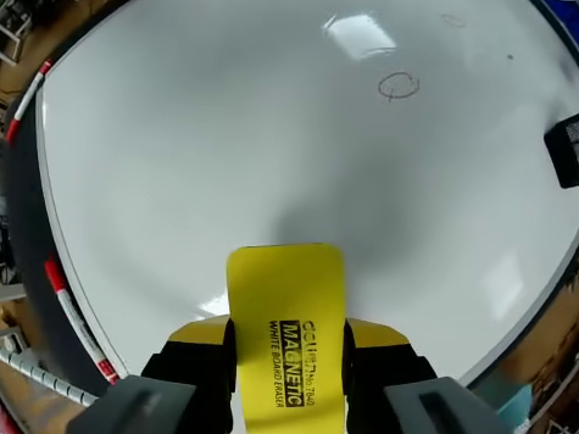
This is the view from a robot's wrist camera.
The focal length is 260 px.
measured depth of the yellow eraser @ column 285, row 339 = 95 mm.
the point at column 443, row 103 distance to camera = 182 mm.
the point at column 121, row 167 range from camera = 186 mm.
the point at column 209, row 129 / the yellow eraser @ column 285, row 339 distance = 159 mm.
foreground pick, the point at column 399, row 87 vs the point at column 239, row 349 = The point at column 239, row 349.
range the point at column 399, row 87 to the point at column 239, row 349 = 218 mm.
